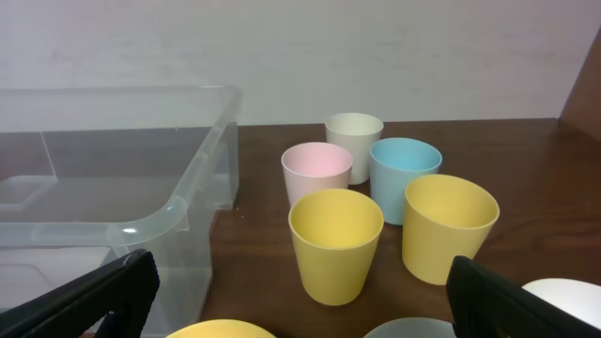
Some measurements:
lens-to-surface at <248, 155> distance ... 50.9 cm
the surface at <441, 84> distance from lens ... 57.2 cm
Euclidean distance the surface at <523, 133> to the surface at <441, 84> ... 17.5 cm
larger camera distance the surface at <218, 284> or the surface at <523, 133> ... the surface at <523, 133>
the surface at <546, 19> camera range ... 52.2 cm
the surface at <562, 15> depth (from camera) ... 52.1 cm
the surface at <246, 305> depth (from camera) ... 27.1 cm
